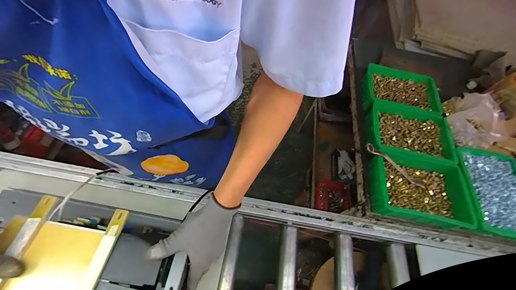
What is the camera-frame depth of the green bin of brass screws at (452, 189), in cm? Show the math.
Opposite edges: (369, 181), (472, 203)
Real size across the view ≈ 29.3 cm
Size in the image = √((472 - 369)² + (203 - 181)²) = 105 px
Focal length ≈ 220 px
Depth = focal length · real size / size in the image = 220 · 29.3 / 105 = 61.4 cm
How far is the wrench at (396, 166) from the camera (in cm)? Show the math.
Opposite edges: (365, 144), (425, 188)
Real size across the view ≈ 21.2 cm
Size in the image = √((425 - 365)² + (188 - 144)²) = 74 px
Depth = focal length · real size / size in the image = 220 · 21.2 / 74 = 63.0 cm
